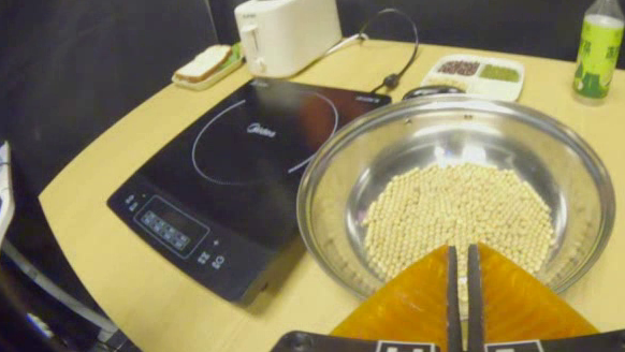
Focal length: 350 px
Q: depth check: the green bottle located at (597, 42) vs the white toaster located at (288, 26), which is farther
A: The white toaster
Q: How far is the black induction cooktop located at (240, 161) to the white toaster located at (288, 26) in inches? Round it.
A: 13 inches
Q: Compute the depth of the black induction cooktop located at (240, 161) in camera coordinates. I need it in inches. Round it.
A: 16 inches
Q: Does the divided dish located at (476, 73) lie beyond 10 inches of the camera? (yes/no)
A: Yes
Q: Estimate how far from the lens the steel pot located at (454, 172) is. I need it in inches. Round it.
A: 14 inches
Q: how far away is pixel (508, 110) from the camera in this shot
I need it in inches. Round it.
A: 12 inches
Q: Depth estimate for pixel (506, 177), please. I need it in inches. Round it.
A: 13 inches
